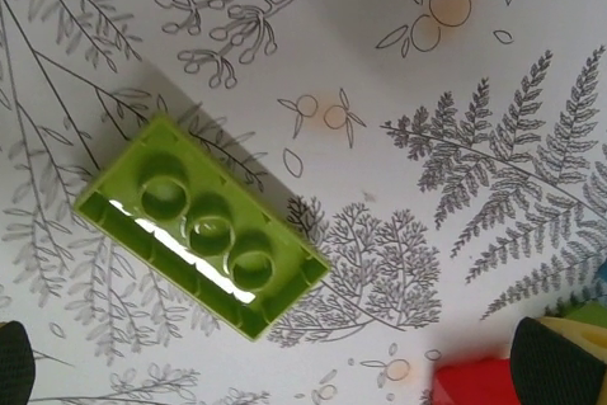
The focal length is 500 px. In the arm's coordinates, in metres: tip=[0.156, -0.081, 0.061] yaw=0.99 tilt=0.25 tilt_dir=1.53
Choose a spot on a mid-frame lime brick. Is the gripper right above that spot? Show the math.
Mid-frame lime brick: at (200, 225)
Going straight down, the gripper lands at: (234, 241)
Offset right in the image: about -0.008 m
Offset up in the image: about 0.005 m
Image right, in the arm's axes = (cos(yaw), sin(yaw)) = (cos(0.99), sin(0.99)) = (0.549, 0.836)
Image up, in the arm's axes = (-sin(yaw), cos(yaw)) = (-0.836, 0.549)
Move = offset right * image right + offset up * image up = -0.008 * (0.549, 0.836) + 0.005 * (-0.836, 0.549) = (-0.009, -0.004) m
New position = tip + move = (0.156, -0.081) + (-0.009, -0.004) = (0.147, -0.085) m
Distance to move = sqrt((-0.009)^2 + (-0.004)^2) = 0.010 m
Lined up (within 0.02 m)? 0.010 < 0.02, so yes
